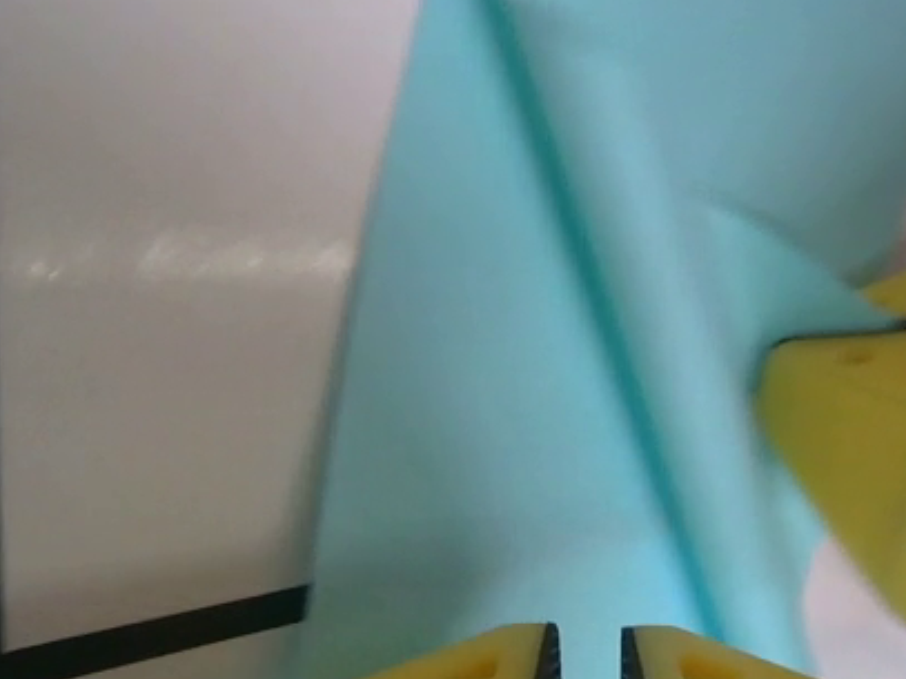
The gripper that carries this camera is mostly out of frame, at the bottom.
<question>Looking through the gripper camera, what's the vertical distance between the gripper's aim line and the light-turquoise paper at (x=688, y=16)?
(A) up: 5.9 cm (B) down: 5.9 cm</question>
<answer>(A) up: 5.9 cm</answer>
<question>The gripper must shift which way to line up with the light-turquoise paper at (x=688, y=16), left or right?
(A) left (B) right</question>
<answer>(B) right</answer>
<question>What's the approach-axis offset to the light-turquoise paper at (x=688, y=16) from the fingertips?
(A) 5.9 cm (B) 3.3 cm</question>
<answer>(A) 5.9 cm</answer>
